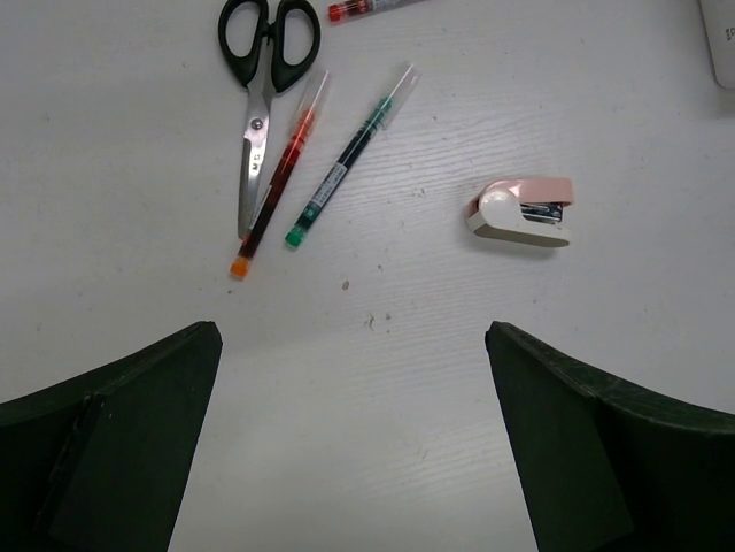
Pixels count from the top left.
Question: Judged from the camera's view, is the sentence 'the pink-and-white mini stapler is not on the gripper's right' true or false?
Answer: false

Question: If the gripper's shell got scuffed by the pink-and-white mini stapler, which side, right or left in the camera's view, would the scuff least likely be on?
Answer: left

